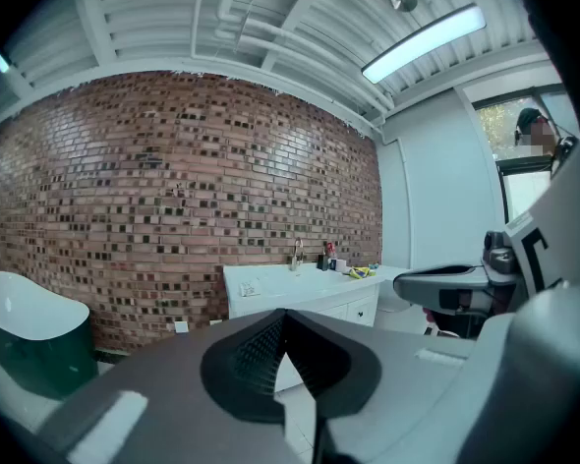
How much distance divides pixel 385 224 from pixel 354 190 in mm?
704

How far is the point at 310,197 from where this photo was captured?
4.147 feet

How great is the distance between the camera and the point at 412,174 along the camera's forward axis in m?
1.49

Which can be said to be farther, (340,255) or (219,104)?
(340,255)

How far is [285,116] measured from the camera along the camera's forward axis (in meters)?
1.19

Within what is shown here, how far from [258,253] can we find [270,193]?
0.46 m

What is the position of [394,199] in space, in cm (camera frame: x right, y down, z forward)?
(135.8, -43.3, 169.2)

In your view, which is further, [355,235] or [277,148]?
[355,235]

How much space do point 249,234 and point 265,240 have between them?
13.1 cm

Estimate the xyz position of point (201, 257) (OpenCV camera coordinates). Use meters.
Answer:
(-0.574, 0.160, 0.858)

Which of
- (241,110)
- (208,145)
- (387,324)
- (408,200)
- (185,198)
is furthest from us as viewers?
(408,200)

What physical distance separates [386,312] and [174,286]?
1796 mm

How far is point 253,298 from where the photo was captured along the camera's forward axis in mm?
532

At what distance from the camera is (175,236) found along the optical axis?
30.95 inches

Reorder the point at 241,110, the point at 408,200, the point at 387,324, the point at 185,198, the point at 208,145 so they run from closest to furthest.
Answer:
the point at 185,198 < the point at 208,145 < the point at 241,110 < the point at 387,324 < the point at 408,200

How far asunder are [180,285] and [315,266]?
101.9 centimetres

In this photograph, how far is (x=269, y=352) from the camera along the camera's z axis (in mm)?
76

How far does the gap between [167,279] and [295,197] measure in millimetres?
1104

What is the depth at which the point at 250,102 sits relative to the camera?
103.3 centimetres

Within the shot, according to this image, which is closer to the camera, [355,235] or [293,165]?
[293,165]

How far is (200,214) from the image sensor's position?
863 millimetres

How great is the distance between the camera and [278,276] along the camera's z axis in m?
0.98

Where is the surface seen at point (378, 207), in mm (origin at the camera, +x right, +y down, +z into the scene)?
(1171, -321, 1789)
